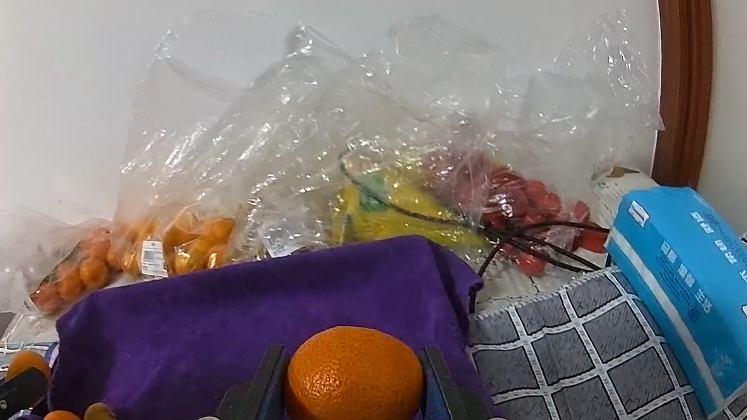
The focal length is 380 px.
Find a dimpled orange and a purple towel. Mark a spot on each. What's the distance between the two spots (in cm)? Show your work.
Dimpled orange: pixel (354, 385), depth ≈ 9.4 cm
Purple towel: pixel (237, 327), depth ≈ 28.6 cm
Difference across the image ≈ 9.5 cm
Depth difference = 28.6 − 9.4 = 19.2 cm
Total distance = √(difference across the image² + depth difference²) = √(9.5² + 19.2²) = 21.4 cm
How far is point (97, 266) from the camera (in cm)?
38.6
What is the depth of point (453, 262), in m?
0.264
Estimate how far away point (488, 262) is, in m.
0.261
